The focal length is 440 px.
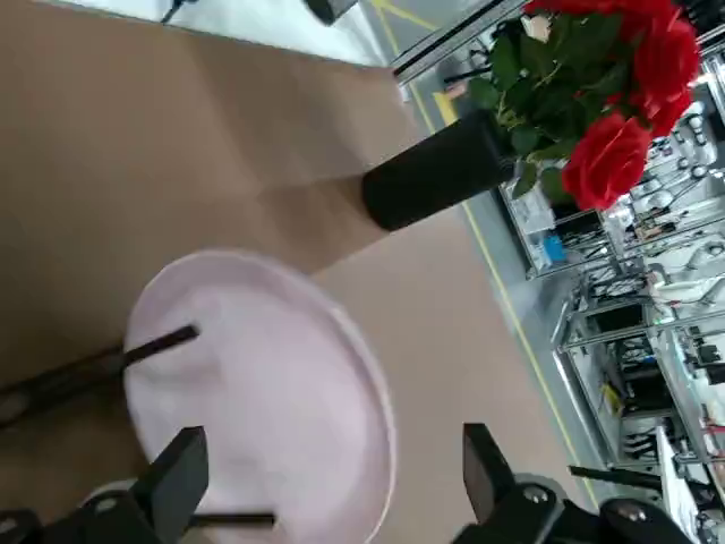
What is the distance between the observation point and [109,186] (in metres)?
0.33

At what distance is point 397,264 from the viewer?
619 millimetres

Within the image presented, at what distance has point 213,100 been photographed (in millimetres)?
440

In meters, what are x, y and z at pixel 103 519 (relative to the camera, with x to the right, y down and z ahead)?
(-0.054, 0.051, 0.090)

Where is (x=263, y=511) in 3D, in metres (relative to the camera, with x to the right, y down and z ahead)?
(-0.056, 0.132, 0.242)

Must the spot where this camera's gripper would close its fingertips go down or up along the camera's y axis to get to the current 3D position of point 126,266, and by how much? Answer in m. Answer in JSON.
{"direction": "up", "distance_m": 0.060}

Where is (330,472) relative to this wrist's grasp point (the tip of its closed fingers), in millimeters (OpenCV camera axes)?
(-9, 50, 75)

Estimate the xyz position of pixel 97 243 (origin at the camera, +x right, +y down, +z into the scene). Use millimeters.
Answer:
(-189, -22, 310)

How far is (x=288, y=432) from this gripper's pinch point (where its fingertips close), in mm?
92

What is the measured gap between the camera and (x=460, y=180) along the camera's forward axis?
53.2 cm

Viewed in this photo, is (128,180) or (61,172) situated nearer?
(61,172)

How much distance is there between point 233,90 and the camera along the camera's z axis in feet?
1.54

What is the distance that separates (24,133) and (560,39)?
487 mm

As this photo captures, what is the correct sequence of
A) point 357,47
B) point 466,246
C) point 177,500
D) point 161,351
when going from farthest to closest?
point 466,246 → point 357,47 → point 161,351 → point 177,500

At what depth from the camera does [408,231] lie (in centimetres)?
67.4

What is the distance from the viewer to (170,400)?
0.27m

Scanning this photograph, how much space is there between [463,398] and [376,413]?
1.533 ft

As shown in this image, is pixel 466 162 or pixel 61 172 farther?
pixel 466 162

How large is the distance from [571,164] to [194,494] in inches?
17.16

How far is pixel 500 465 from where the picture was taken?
0.11 meters

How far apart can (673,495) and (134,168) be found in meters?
2.23

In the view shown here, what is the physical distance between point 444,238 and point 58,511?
2.110ft

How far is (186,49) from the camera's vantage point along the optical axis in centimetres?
43.3

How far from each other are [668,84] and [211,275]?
0.46 m

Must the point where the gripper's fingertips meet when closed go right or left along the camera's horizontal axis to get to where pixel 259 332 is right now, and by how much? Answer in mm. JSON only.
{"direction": "left", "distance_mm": 46}

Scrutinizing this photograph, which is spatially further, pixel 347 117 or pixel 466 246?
pixel 466 246

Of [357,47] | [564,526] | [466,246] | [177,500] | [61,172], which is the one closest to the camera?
[564,526]
